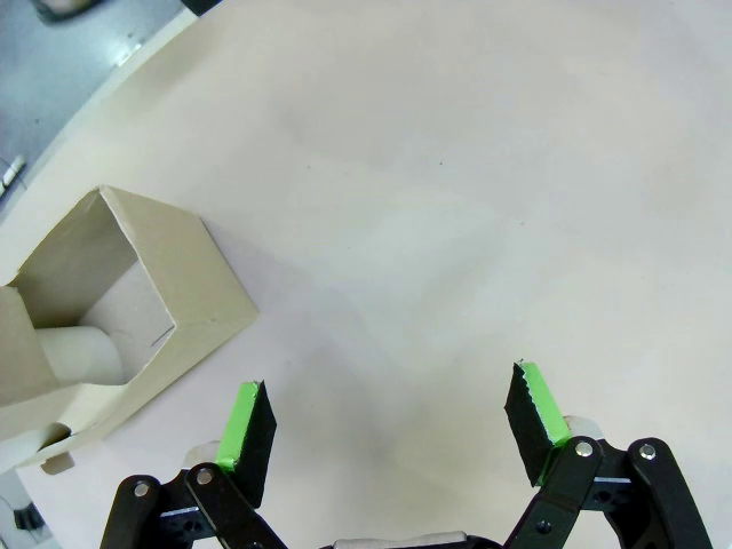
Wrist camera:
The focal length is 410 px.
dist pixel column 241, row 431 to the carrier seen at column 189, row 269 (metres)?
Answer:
0.121 meters
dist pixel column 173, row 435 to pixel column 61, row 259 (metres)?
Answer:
0.140 meters
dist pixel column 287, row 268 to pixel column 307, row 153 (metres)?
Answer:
0.073 meters
